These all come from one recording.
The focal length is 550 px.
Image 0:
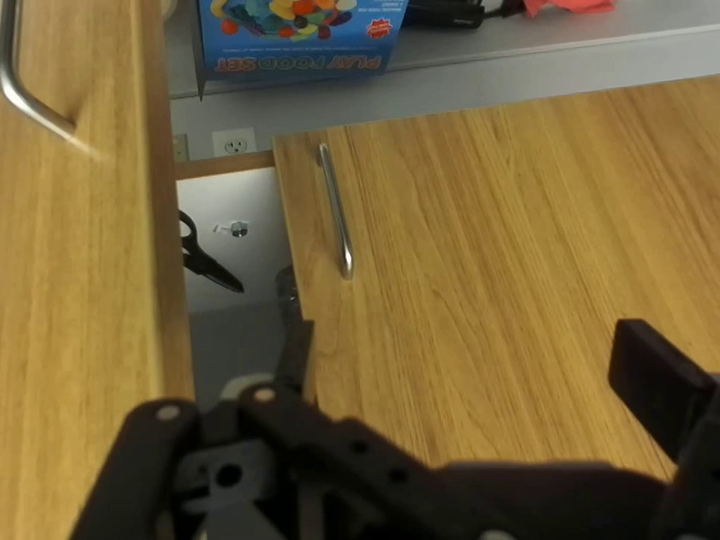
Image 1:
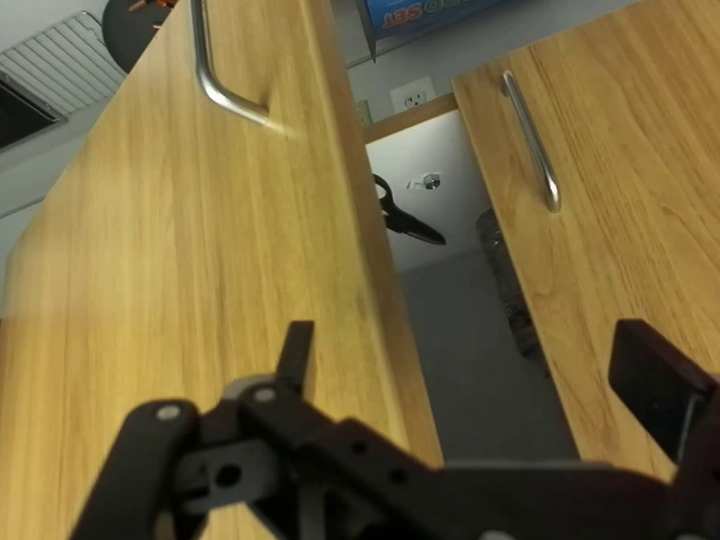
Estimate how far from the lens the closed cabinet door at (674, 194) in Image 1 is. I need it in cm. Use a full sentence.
The depth of the closed cabinet door at (674, 194) in Image 1 is 34.3 centimetres.
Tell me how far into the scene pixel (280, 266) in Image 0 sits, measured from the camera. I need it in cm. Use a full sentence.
Measured from the camera, pixel (280, 266) in Image 0 is 62.3 centimetres away.
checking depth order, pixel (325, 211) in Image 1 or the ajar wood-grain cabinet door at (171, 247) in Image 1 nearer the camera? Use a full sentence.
In the depth comparison of pixel (325, 211) in Image 1 and the ajar wood-grain cabinet door at (171, 247) in Image 1, the closer one is pixel (325, 211) in Image 1.
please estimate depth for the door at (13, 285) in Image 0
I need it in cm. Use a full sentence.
From the lens, the door at (13, 285) in Image 0 is about 20.3 centimetres away.
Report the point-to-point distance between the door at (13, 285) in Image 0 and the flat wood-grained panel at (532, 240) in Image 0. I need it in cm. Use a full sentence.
From the door at (13, 285) in Image 0 to the flat wood-grained panel at (532, 240) in Image 0 it is 33.5 centimetres.
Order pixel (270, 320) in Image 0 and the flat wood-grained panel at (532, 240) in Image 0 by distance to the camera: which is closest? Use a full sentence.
In the depth comparison of pixel (270, 320) in Image 0 and the flat wood-grained panel at (532, 240) in Image 0, the closer one is the flat wood-grained panel at (532, 240) in Image 0.
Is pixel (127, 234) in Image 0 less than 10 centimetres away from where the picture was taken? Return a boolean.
false
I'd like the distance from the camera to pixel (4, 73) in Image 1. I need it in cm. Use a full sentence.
The range from the camera to pixel (4, 73) in Image 1 is 94.4 centimetres.
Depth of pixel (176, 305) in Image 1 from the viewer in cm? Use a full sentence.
By my estimate, pixel (176, 305) in Image 1 is 27.4 centimetres from the camera.
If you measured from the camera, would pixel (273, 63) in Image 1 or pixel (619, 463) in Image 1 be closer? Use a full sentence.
Looking at pixel (273, 63) in Image 1 and pixel (619, 463) in Image 1, the camera sits closer to pixel (273, 63) in Image 1.
